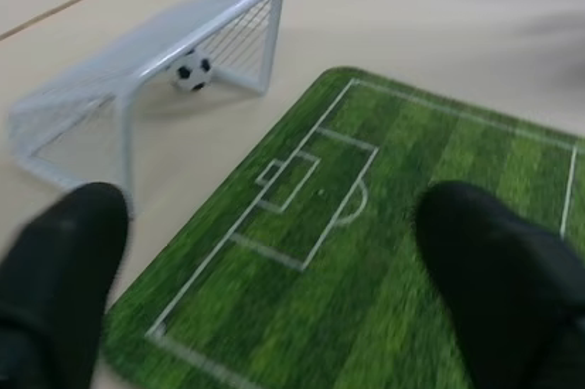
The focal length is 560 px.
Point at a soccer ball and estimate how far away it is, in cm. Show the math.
Pixel: (193, 71)
Edges: (174, 84), (208, 61)
Apparent size = sqrt((208 - 174)^2 + (84 - 61)^2) = 41 px
True size ≈ 2.1 cm
Depth = focal length * true size / apparent size = 560 * 2.1 / 41 = 28.7 cm
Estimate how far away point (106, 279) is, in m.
0.091
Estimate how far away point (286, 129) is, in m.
0.265
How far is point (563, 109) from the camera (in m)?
0.282
